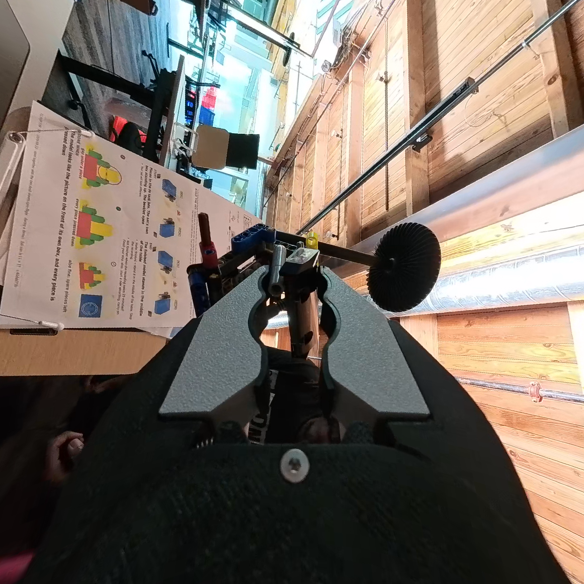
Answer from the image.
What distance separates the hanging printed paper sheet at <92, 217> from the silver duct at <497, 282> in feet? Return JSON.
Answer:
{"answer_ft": 5.8}
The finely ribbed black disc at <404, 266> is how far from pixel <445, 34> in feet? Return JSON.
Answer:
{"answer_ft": 12.5}
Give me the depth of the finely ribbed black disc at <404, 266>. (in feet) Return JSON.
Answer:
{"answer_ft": 3.5}
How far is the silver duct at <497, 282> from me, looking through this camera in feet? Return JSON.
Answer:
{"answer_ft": 4.6}
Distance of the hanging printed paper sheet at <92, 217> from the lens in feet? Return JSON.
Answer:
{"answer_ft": 1.2}
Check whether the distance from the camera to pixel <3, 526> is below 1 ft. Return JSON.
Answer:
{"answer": false}
